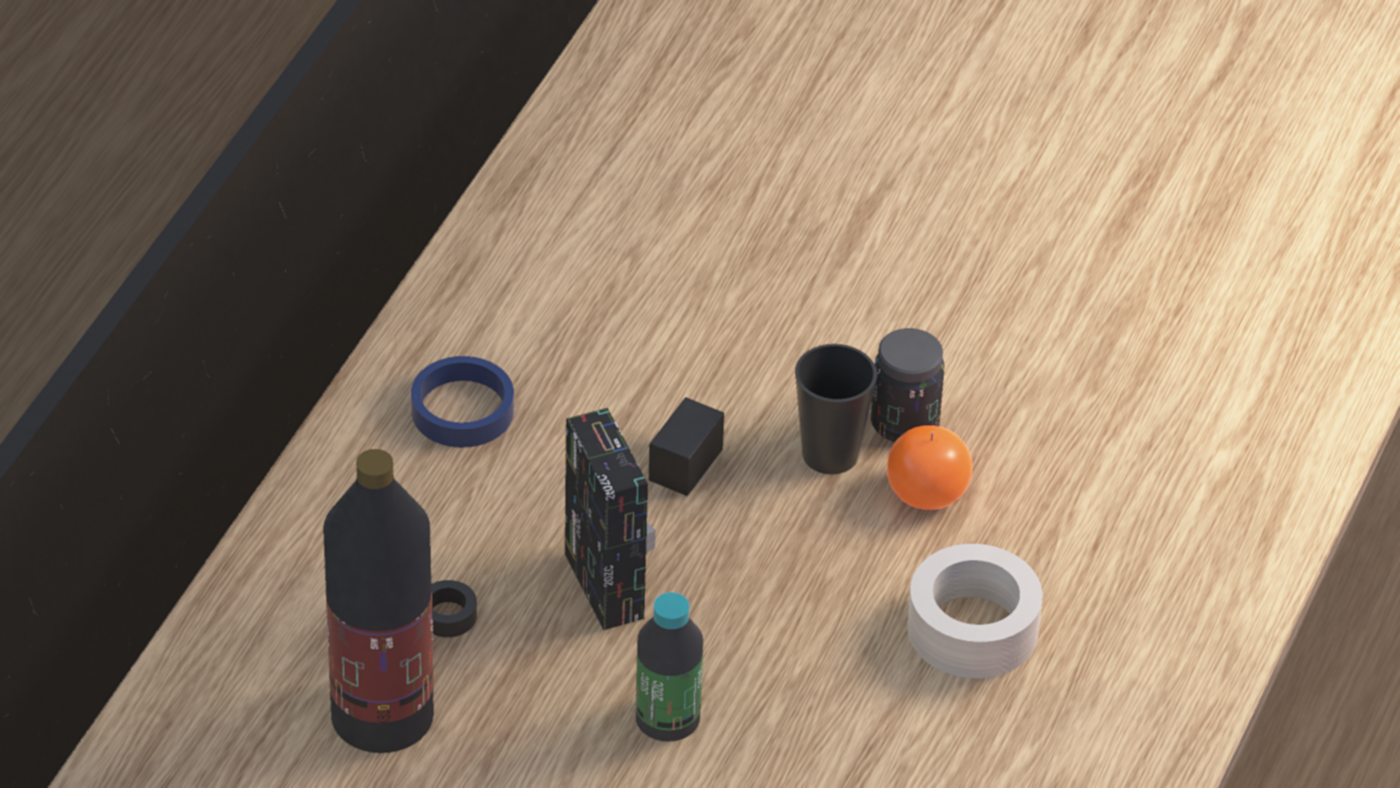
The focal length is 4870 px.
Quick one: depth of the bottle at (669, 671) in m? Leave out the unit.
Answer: 4.08
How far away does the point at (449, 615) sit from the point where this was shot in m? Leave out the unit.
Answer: 4.21
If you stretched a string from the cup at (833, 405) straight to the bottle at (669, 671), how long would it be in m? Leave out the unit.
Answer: 0.34
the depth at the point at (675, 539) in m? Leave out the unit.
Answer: 4.31
